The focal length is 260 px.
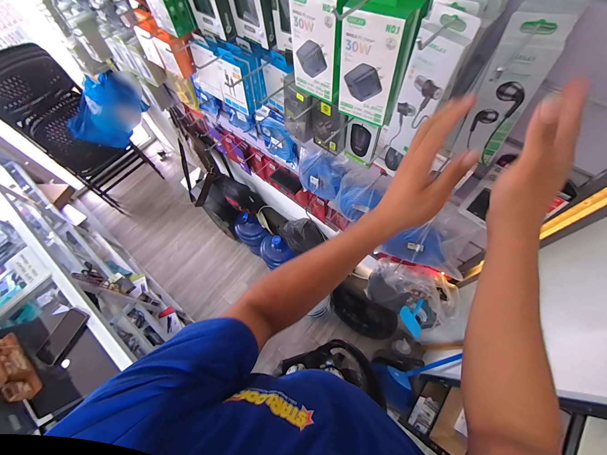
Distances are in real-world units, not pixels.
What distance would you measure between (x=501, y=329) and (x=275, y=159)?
0.952 m

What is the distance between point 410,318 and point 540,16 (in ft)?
3.485

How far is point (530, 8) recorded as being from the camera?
0.288 meters

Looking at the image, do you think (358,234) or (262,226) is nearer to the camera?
(358,234)

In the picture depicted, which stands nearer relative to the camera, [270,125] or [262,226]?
[270,125]

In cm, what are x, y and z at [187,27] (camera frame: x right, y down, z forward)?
(-28.1, -48.5, 63.8)

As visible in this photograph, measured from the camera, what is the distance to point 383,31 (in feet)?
1.146

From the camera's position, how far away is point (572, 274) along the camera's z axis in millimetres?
674

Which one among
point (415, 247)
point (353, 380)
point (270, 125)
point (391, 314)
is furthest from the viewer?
point (391, 314)

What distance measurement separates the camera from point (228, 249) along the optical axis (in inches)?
81.37

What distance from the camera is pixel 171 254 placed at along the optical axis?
83.87 inches

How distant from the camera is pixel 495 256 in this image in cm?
30.1

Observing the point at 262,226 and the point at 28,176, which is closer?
the point at 262,226

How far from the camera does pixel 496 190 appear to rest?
0.923ft

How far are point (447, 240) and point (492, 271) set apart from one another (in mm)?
407

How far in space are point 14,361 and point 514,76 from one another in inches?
51.00

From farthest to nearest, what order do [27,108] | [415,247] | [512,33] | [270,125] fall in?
[27,108] → [270,125] → [415,247] → [512,33]

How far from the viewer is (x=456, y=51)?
299 millimetres

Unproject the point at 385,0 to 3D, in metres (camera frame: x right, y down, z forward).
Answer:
(0.104, -0.287, 0.332)

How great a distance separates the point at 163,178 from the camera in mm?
2342

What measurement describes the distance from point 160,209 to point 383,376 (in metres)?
2.143

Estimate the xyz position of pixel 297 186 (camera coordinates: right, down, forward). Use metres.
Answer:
(-0.023, -0.167, 1.076)

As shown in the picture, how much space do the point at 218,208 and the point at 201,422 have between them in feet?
5.336
